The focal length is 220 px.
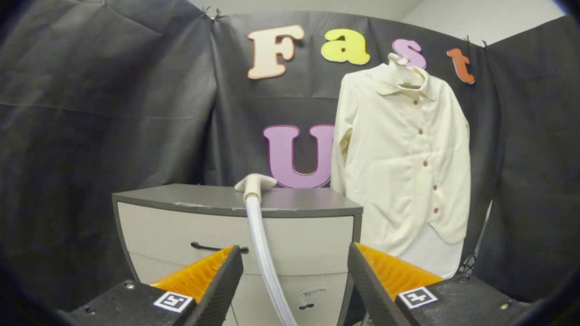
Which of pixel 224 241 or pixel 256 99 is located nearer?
pixel 224 241

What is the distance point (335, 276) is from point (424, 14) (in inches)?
100.74

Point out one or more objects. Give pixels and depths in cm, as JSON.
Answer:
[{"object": "shirt", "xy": [402, 154], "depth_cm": 51.2}, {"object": "cabinet", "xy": [240, 221], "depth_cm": 37.0}]

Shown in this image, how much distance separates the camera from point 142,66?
0.52 meters

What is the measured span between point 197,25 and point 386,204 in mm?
1077

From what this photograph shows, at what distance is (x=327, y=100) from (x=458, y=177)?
60.5 cm

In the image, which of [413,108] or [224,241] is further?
[413,108]

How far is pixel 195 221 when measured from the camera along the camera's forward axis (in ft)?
1.21

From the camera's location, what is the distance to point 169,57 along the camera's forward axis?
0.62 meters

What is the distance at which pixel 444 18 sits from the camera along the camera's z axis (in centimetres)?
114.8

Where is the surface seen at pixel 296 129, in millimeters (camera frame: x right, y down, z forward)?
(25, -153, 872)

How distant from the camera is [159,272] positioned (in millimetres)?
379

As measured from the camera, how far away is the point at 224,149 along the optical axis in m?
0.84

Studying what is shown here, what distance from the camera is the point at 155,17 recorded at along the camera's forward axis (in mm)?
472

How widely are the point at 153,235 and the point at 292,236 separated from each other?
0.29m

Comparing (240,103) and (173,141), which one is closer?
(173,141)

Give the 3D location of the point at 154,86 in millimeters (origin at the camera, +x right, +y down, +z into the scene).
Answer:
(-459, -289, 592)

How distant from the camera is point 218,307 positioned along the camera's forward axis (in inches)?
3.29
